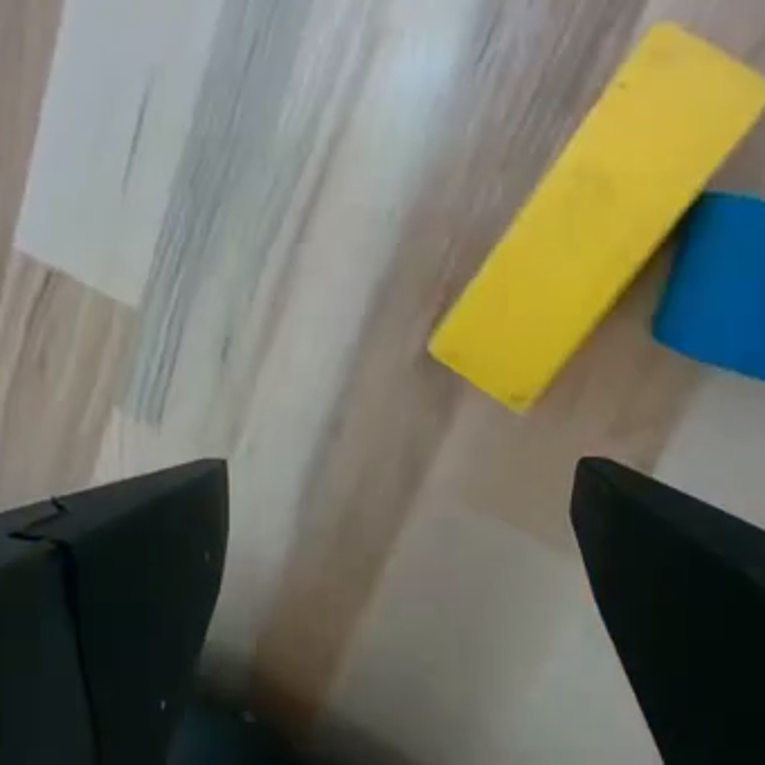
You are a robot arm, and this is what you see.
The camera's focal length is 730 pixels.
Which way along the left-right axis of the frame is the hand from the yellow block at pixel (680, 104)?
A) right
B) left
B
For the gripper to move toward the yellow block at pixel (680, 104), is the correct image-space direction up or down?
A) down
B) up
B
